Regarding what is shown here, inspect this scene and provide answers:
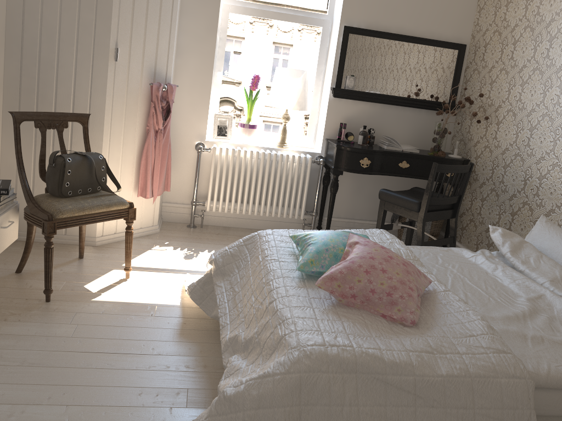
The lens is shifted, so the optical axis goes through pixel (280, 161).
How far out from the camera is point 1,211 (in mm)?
2327

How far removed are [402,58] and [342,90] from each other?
0.58m

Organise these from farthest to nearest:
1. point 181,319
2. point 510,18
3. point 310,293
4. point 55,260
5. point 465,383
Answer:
point 510,18 → point 55,260 → point 181,319 → point 310,293 → point 465,383

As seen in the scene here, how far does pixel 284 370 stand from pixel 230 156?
2.58 m

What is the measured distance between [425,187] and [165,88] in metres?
2.34

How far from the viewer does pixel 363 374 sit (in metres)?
1.34

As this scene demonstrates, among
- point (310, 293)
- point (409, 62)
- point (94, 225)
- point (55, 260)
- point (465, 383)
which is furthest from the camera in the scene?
point (409, 62)

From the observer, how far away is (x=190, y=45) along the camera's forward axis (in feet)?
12.2

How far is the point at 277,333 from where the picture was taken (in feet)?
4.91

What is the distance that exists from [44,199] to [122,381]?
1.07m

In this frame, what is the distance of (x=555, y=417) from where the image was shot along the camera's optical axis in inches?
58.0

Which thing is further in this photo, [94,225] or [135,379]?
[94,225]

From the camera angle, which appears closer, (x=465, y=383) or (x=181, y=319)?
(x=465, y=383)

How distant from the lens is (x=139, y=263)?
3.04m

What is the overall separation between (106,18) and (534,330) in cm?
278

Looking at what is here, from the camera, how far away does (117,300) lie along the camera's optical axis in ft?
8.32

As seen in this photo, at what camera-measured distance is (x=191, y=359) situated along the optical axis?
6.91 feet

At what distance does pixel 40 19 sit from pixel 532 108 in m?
3.16

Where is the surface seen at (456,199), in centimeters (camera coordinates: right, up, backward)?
(120, -26, -332)

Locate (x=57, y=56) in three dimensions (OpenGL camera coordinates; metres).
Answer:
(-1.38, 0.65, -3.00)

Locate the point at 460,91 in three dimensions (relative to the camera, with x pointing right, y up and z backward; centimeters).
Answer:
(152, 60, -410)

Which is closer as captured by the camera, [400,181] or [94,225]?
[94,225]

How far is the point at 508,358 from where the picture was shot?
1418 mm
